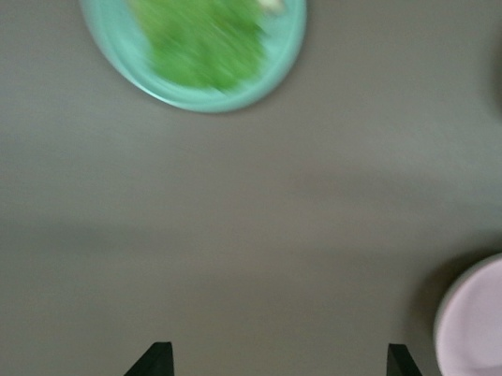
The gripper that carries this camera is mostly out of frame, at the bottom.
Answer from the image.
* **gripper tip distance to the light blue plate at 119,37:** 0.34 metres
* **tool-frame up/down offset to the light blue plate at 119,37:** up by 0.23 metres
